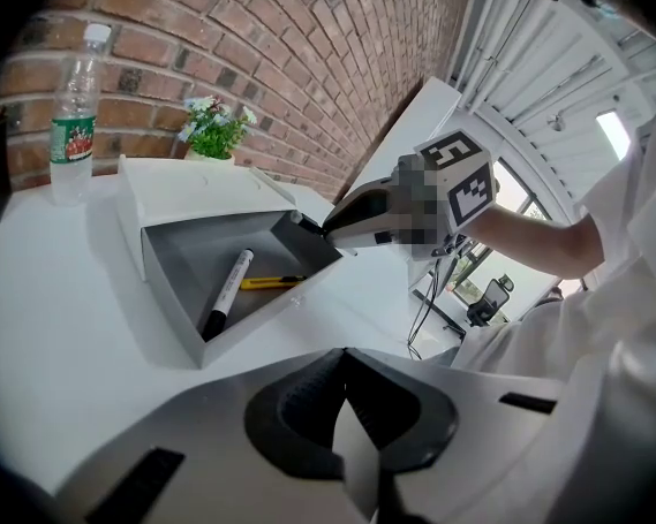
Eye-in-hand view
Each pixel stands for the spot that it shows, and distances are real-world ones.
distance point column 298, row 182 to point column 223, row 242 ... 656 millimeters.
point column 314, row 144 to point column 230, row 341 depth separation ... 540 millimeters.
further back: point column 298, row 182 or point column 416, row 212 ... Point column 298, row 182.
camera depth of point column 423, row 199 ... 157 millimeters.
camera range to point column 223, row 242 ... 226 millimeters.
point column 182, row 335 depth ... 106 millimeters.
